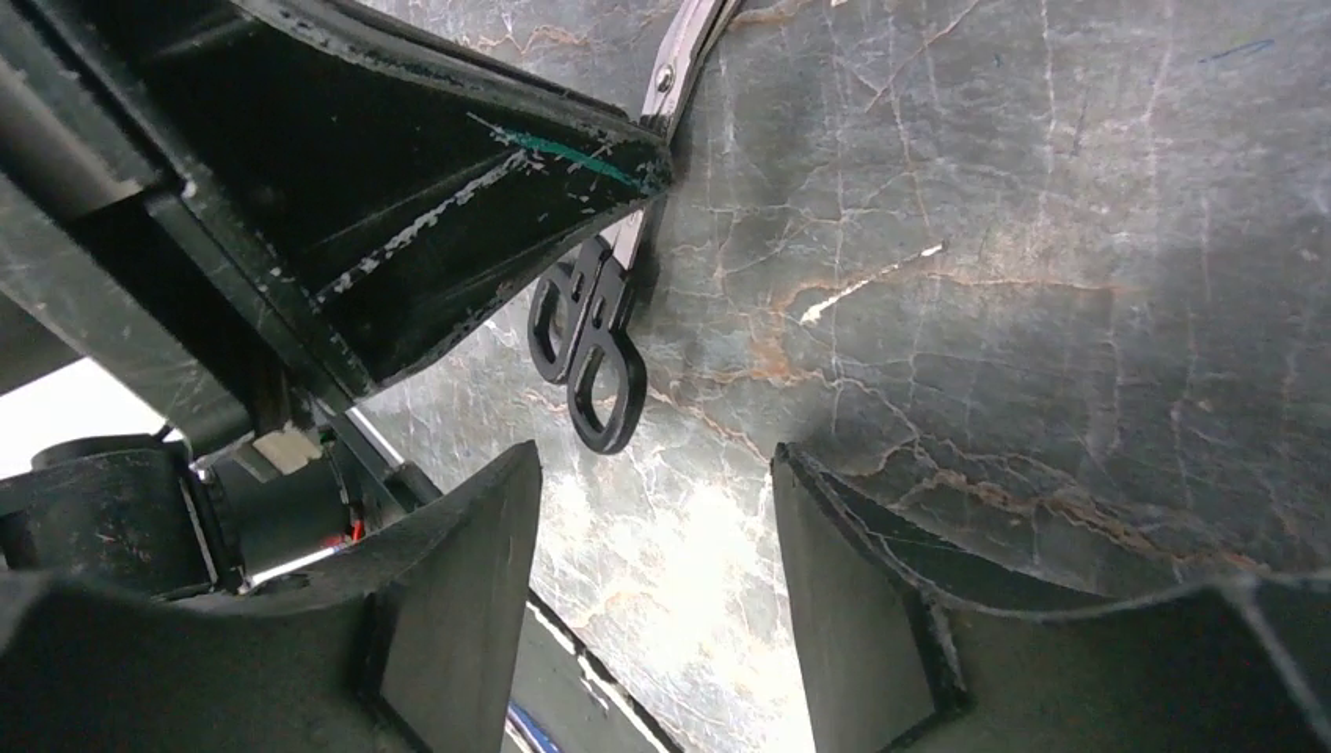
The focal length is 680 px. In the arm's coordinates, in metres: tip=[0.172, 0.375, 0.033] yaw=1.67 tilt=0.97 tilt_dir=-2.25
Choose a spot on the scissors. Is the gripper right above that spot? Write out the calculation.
Scissors: at (579, 344)
Spot straight below the gripper: (728, 428)
Gap right in the picture ≈ -0.044 m
Gap up in the picture ≈ 0.016 m
Picture right, in the arm's axes = (cos(yaw), sin(yaw)) = (cos(1.67), sin(1.67)) = (-0.099, 0.995)
Picture up, in the arm's axes = (-sin(yaw), cos(yaw)) = (-0.995, -0.099)
Move = gap right × picture right + gap up × picture up = -0.044 × (-0.099, 0.995) + 0.016 × (-0.995, -0.099) = (-0.012, -0.045) m
Goal = tip + move = (0.172, 0.375) + (-0.012, -0.045) = (0.160, 0.330) m
Length of the move = √((-0.012)² + (-0.045)²) = 0.047 m
Lined up (within 0.02 m)? 0.047 ≥ 0.02, so no
